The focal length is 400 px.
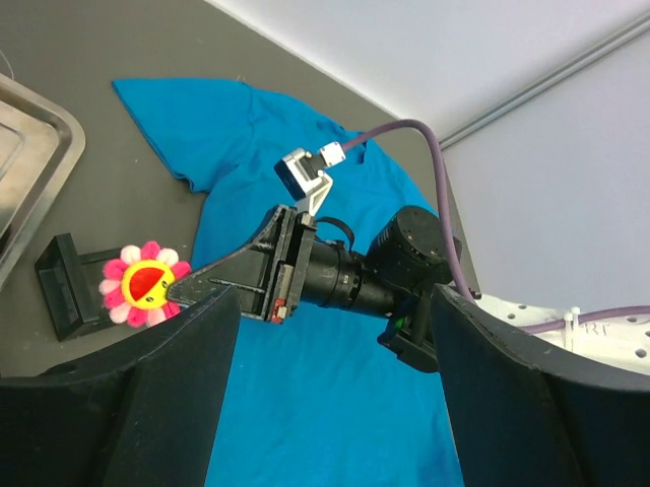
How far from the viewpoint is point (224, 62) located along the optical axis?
0.588 metres

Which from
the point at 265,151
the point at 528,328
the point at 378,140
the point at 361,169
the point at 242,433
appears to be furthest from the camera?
the point at 378,140

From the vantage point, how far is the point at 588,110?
0.834m

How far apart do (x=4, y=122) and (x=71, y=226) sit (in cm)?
10.8

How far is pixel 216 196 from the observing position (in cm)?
47.4

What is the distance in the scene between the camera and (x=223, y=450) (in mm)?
378

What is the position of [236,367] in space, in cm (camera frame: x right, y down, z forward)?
(-10.0, 13.1, 41.9)

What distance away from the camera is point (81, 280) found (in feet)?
0.937

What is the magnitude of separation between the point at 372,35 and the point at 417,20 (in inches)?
3.43

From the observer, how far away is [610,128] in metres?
0.796

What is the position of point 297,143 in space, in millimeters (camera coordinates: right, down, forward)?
(-52, -158, 624)

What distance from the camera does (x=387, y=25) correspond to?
73.5 centimetres

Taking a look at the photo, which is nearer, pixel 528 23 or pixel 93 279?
pixel 93 279

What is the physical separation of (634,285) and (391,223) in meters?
0.646

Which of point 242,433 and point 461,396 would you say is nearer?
point 461,396

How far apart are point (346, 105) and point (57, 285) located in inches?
24.41

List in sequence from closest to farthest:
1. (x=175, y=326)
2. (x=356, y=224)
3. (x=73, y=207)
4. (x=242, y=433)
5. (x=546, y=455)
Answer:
(x=546, y=455) → (x=175, y=326) → (x=73, y=207) → (x=242, y=433) → (x=356, y=224)

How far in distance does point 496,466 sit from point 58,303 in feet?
1.141

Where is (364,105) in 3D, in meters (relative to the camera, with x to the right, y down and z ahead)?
(0.072, -0.297, 0.845)

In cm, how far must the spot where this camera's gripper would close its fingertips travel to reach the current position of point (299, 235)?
19.1

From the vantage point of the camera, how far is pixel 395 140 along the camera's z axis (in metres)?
0.887

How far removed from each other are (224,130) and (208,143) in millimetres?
39

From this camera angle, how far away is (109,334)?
13.66 inches

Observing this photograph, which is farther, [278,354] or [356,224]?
[356,224]

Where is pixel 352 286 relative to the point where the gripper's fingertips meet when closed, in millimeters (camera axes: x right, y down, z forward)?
(19, 19, 205)

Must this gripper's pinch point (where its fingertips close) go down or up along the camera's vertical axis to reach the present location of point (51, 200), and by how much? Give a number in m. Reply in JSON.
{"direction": "up", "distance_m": 0.058}

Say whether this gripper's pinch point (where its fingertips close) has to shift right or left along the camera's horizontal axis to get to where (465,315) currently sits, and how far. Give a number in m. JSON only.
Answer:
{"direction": "right", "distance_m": 0.037}
